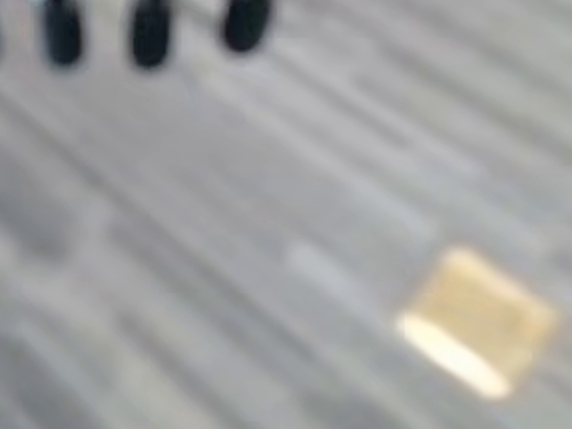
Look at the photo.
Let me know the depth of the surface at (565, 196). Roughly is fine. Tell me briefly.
Approximately 72 cm.

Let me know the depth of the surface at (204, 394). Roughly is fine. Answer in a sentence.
The depth is 60 cm.

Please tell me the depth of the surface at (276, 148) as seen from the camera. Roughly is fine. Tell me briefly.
Somewhere near 70 cm.

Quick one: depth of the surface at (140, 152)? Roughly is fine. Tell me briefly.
About 68 cm from the camera.

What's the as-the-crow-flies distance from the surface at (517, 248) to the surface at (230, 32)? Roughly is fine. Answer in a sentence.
The distance is about 60 cm.

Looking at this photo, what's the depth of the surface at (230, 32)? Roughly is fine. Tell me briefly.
About 14 cm from the camera.

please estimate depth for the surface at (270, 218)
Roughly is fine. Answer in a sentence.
That's 67 cm.

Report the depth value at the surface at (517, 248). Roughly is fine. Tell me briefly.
Approximately 69 cm.

